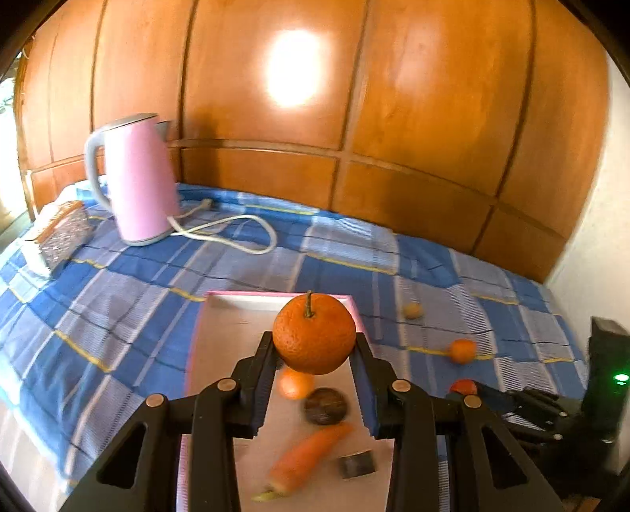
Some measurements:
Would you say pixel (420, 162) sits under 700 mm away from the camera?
Yes.

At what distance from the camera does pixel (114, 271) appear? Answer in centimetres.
It's 31.1 cm away.

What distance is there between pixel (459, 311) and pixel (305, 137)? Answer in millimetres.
That's roughly 441 mm.

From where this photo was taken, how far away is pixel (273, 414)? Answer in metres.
I'd estimate 0.196 m.

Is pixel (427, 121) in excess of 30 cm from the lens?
Yes.

